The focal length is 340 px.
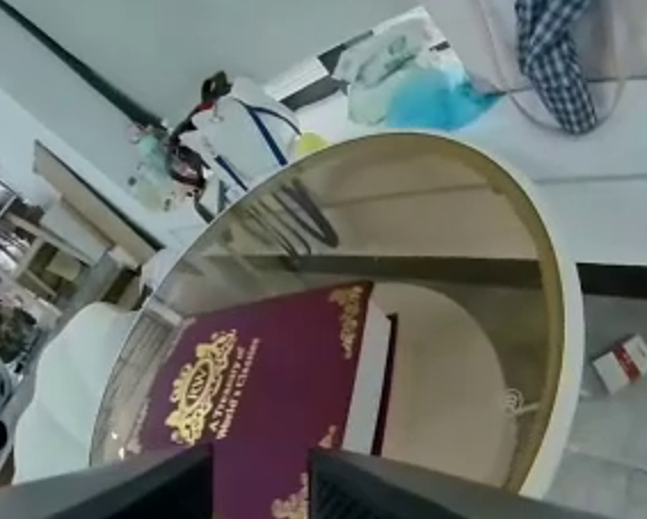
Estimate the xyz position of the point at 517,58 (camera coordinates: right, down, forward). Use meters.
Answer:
(0.218, -0.218, 0.339)

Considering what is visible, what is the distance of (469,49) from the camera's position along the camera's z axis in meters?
0.415

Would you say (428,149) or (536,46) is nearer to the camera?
(536,46)

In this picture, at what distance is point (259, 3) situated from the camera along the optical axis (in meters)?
0.620

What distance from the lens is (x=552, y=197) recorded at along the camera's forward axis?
466 millimetres

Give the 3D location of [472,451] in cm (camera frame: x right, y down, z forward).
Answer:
(18.8, 22.9, 38.3)

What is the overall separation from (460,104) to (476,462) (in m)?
0.468

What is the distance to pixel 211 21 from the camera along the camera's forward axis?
27.66 inches

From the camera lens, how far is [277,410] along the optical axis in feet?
0.674

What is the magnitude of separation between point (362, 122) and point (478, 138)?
0.714 ft

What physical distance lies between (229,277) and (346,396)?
47.3 cm

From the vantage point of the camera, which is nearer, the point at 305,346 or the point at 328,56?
the point at 305,346

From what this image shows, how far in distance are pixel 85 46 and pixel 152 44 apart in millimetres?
382

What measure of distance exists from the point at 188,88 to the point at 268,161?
50.6cm

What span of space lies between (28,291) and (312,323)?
11.636 ft

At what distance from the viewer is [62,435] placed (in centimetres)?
77.3

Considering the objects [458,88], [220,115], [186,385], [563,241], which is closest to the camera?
[563,241]

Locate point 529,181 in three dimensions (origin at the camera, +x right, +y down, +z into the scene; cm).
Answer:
(16.6, -6.2, 26.5)

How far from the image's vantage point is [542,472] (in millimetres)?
149

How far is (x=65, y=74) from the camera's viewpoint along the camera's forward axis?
1.041m

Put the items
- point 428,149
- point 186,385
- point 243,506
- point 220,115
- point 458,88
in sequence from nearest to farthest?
1. point 243,506
2. point 186,385
3. point 428,149
4. point 458,88
5. point 220,115

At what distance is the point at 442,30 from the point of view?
0.432 meters
